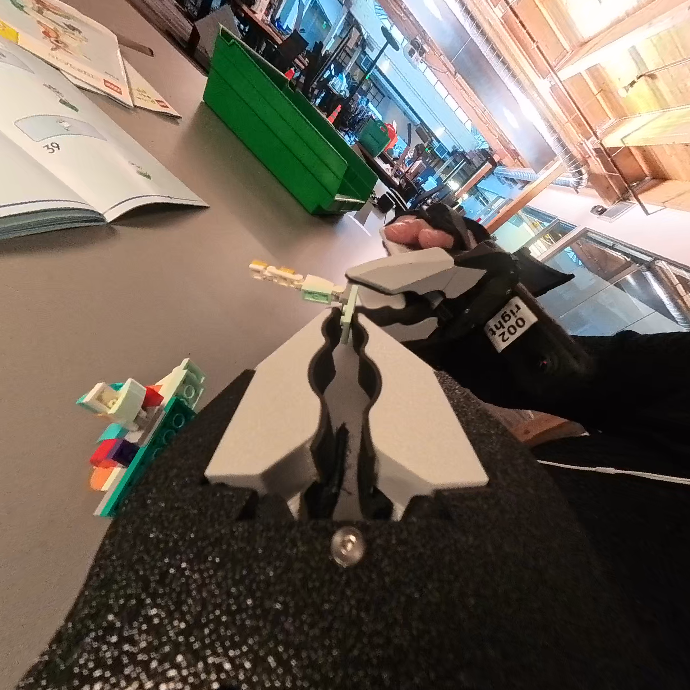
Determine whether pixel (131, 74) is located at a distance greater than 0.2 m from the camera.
Yep.
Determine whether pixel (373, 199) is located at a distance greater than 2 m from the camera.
Nope.
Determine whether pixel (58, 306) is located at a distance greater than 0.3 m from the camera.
Nope.
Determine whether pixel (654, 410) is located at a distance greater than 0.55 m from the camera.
Nope.
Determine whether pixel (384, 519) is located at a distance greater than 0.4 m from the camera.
Nope.
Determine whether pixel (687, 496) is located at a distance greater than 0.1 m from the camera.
Yep.
